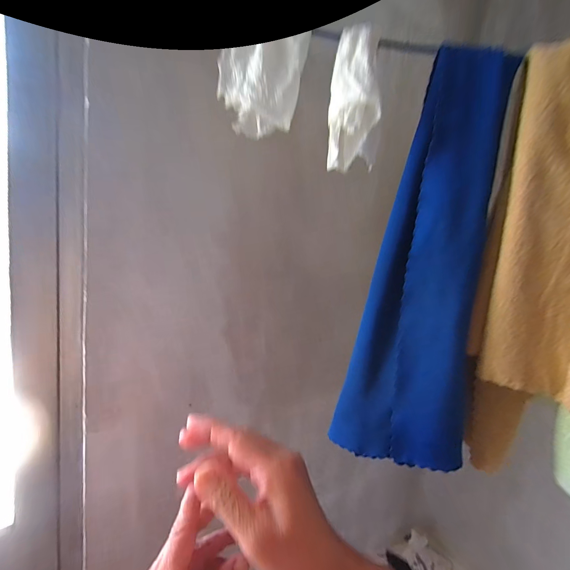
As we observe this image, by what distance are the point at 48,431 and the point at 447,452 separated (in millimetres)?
524

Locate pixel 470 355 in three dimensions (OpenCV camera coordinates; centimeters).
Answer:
(18.3, 7.0, 29.5)

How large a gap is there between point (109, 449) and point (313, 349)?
337 millimetres

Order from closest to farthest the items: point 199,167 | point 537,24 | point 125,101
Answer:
point 125,101, point 199,167, point 537,24

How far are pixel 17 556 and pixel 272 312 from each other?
51.4 centimetres

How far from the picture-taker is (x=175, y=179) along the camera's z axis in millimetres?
372

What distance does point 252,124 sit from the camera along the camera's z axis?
1.112 feet

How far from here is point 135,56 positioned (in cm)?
32.2

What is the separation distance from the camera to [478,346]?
289 millimetres

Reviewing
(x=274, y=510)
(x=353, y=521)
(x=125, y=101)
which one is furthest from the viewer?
(x=353, y=521)

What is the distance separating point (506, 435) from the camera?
1.048 ft

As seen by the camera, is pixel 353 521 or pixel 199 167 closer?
pixel 199 167

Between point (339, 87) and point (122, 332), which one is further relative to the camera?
point (122, 332)

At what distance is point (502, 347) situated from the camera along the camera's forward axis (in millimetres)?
275

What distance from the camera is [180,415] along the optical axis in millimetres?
434

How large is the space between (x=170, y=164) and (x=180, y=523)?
368 mm

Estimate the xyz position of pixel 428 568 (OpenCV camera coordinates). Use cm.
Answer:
(35.3, 69.8, 73.7)

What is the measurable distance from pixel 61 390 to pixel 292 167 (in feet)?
1.532

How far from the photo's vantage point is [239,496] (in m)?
0.218

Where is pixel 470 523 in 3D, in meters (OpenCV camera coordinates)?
(0.465, 0.596, 0.750)

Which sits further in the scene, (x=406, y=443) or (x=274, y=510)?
(x=406, y=443)

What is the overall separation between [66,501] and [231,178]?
1.829ft

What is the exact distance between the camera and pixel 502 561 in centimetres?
68.9
